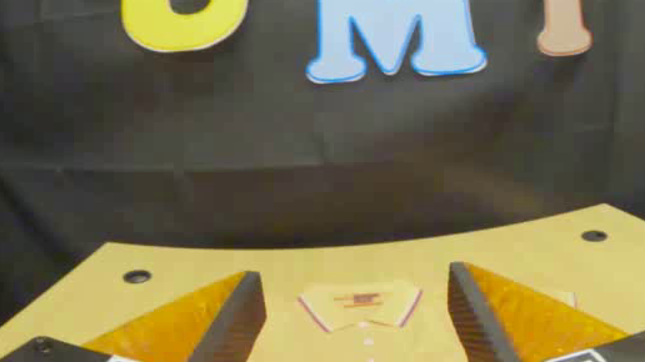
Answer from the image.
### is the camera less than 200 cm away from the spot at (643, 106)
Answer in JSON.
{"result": true}

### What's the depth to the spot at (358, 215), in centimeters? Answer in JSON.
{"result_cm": 87.3}

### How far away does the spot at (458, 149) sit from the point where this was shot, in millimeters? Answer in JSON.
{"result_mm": 812}

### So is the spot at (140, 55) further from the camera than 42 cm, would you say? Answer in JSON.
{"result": true}

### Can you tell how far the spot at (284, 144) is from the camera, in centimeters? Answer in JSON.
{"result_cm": 84.4}

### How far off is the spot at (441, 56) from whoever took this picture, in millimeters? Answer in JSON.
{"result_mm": 768}

